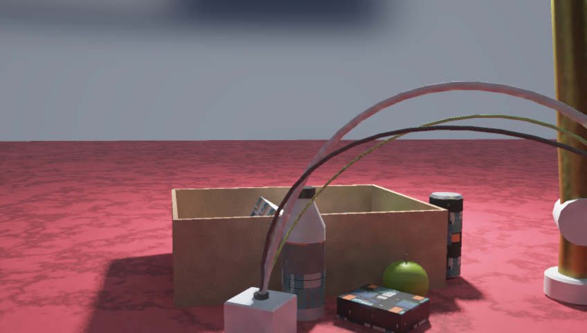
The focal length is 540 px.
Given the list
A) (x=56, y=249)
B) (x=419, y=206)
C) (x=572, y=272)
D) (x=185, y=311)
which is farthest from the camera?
(x=56, y=249)

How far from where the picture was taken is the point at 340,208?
1.08 metres

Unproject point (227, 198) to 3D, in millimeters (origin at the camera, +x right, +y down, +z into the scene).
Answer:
(-125, 61, 1028)

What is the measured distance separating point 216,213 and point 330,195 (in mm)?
227

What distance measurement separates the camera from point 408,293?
726 millimetres

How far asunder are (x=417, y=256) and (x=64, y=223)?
2.863 feet

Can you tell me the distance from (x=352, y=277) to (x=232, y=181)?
1.36 m

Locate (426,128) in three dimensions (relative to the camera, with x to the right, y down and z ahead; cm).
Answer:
(13.4, -3.8, 54.9)

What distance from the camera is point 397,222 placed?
0.79 m

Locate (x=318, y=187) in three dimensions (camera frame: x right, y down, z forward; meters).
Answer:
(0.048, 0.041, 1.067)

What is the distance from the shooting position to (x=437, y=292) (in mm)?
803

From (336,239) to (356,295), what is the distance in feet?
0.32

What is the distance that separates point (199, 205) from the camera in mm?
1017

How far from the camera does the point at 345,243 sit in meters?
0.78

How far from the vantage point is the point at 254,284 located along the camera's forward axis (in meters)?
0.75

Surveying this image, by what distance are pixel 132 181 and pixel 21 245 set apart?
101.8cm

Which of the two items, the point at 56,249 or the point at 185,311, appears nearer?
the point at 185,311

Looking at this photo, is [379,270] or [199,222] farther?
[379,270]

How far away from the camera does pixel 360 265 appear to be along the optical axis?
0.79m

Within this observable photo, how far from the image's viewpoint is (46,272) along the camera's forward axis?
2.918 ft

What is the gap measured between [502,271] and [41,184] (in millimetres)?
1645

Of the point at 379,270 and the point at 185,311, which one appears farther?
the point at 379,270

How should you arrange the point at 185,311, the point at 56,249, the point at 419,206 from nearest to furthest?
the point at 185,311
the point at 419,206
the point at 56,249
